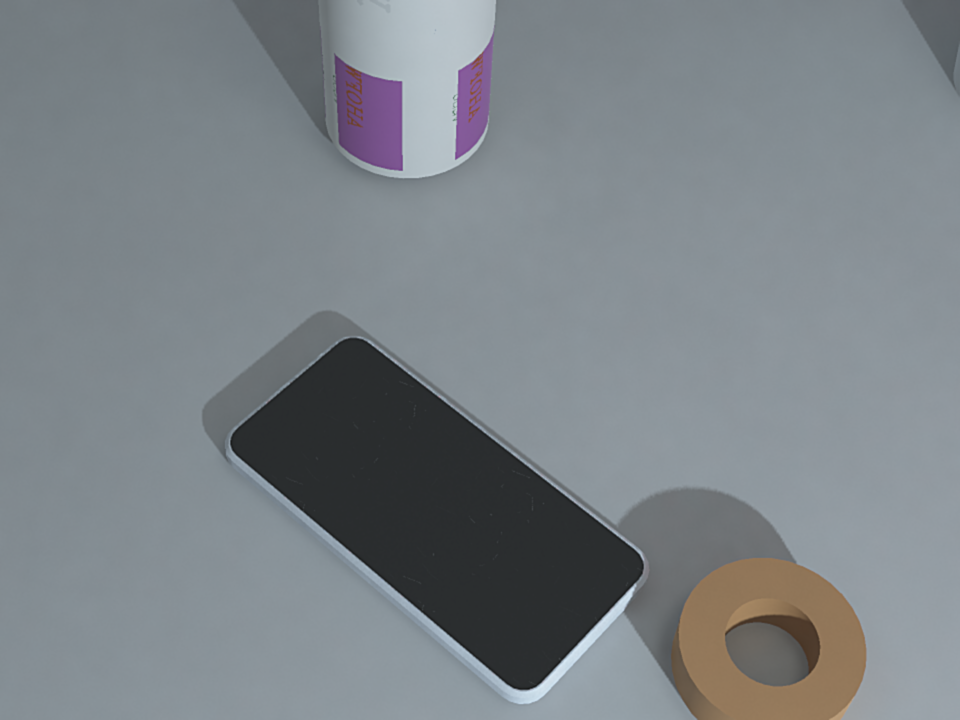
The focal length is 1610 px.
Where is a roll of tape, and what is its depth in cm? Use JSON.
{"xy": [784, 608], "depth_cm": 55.0}
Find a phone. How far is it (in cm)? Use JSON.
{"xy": [439, 517], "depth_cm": 57.2}
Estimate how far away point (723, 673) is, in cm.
53.0
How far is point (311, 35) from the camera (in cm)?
71.8
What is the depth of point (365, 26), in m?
0.599
